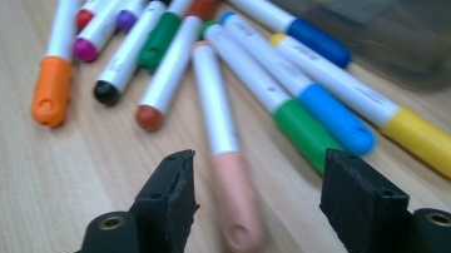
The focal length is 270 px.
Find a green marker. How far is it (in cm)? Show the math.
Pixel: (162, 34)
Edges: (154, 27), (172, 37)
Span in pixels = √((172 − 154)² + (37 − 27)²) = 21 px
True span ≈ 1.4 cm
Depth = focal length × true span ÷ span in pixels = 270 × 1.4 ÷ 21 = 18.0 cm
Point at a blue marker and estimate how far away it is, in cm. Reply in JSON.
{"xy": [333, 115], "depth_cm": 14.2}
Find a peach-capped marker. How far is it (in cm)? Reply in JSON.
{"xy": [239, 207], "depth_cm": 12.5}
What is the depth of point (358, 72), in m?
0.178
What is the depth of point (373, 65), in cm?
17.9
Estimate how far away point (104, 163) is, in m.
0.149
